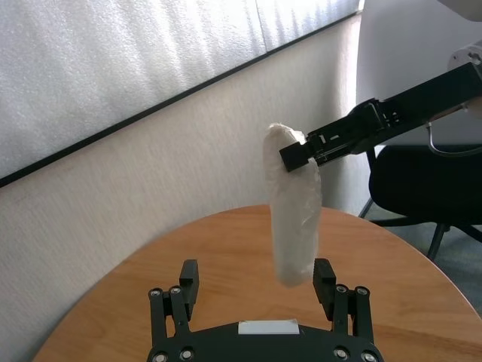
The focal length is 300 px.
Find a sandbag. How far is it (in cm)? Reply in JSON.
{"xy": [295, 219], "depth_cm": 22.6}
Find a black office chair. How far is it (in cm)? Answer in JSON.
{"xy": [422, 189], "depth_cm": 98.9}
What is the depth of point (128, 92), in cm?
54.0
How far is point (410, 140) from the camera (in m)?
1.160
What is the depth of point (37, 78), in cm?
43.5
